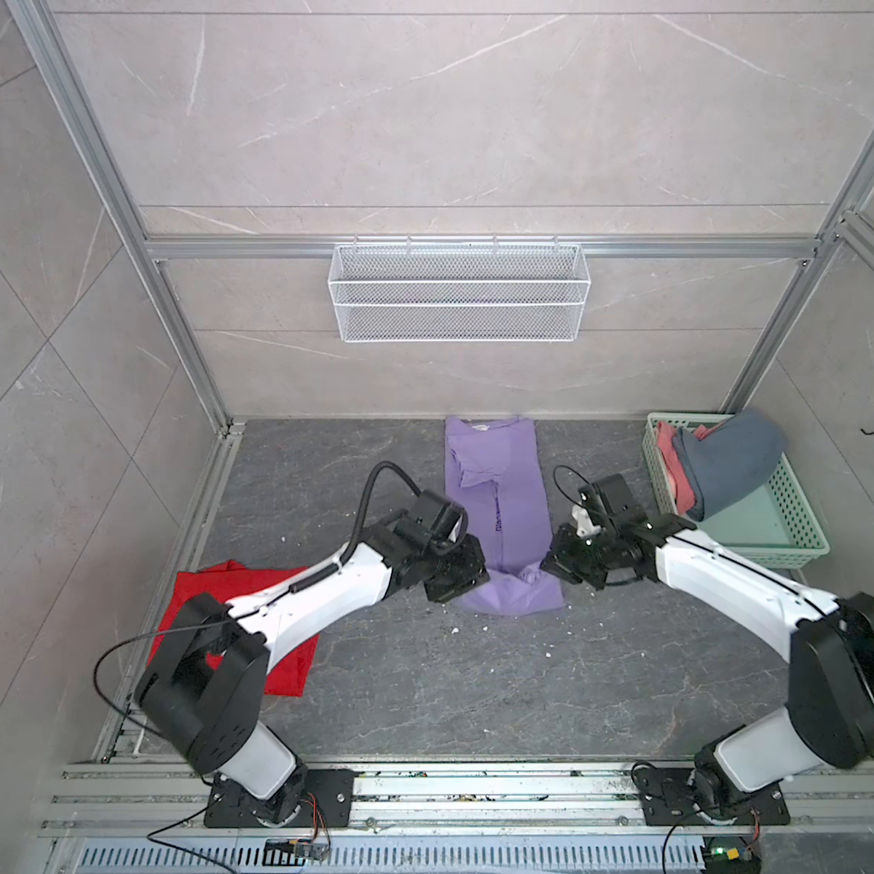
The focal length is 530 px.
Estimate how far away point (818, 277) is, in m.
0.964
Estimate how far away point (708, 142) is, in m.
0.824
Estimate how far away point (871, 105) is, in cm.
78.8
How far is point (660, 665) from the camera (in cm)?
87.7
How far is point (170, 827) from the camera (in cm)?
63.3
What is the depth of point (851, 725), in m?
0.436
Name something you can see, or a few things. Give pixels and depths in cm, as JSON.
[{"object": "white wire mesh basket", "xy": [488, 304], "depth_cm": 95.0}, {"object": "grey blue t shirt", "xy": [732, 463], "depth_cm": 101.4}, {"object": "small circuit board", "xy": [275, 850], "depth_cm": 73.5}]
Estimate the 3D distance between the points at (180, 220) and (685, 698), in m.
1.148
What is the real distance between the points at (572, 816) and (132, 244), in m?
1.132
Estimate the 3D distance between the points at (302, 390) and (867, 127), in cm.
110.3
